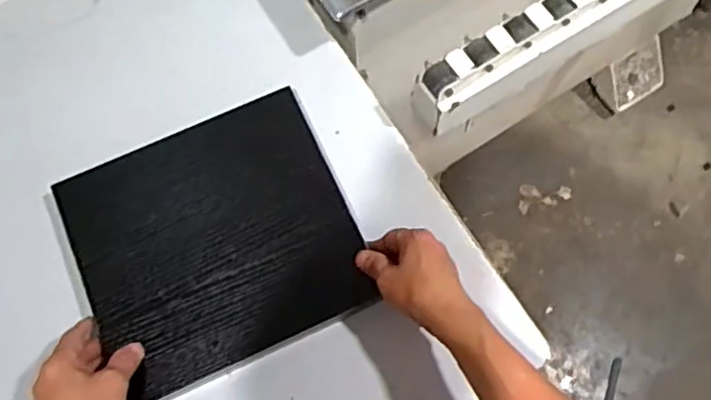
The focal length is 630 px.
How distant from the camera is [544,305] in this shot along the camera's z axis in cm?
155.3

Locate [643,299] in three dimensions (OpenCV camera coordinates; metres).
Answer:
(0.694, 0.240, 1.522)

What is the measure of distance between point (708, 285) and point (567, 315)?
336 mm

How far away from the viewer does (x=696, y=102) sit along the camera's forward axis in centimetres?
166.0

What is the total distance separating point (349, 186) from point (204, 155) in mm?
158

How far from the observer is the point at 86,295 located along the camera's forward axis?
63.1 centimetres

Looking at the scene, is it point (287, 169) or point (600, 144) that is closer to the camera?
point (287, 169)

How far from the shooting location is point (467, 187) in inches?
62.44

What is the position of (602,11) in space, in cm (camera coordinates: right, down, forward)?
(26.1, -19.9, 67.3)

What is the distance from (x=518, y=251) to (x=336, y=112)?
0.983 m

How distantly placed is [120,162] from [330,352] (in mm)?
292

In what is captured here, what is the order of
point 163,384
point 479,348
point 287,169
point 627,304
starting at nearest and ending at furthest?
point 479,348
point 163,384
point 287,169
point 627,304

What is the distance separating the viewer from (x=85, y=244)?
632 millimetres

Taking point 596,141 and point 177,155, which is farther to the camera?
point 596,141

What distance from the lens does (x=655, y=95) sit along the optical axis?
1692 mm

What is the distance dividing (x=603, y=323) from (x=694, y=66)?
738 mm

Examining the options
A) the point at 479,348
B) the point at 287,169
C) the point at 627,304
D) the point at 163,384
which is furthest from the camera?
the point at 627,304

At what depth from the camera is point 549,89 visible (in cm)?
142.8

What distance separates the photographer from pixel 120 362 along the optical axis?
0.583 m

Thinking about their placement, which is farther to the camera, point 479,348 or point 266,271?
point 266,271

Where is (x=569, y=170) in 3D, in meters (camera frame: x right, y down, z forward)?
(0.554, -0.076, 1.640)

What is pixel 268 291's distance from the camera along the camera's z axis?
632mm

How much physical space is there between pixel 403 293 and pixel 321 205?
147 millimetres
